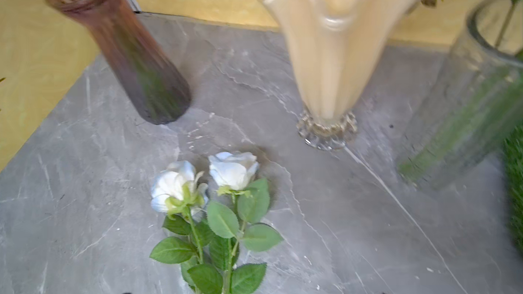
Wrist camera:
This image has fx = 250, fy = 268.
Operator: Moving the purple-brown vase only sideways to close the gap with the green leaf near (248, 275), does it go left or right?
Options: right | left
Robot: right
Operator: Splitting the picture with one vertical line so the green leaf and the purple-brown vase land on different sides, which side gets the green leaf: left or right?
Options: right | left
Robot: right
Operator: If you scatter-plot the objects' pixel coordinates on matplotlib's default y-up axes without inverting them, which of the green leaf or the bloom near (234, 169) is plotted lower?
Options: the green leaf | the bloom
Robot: the bloom
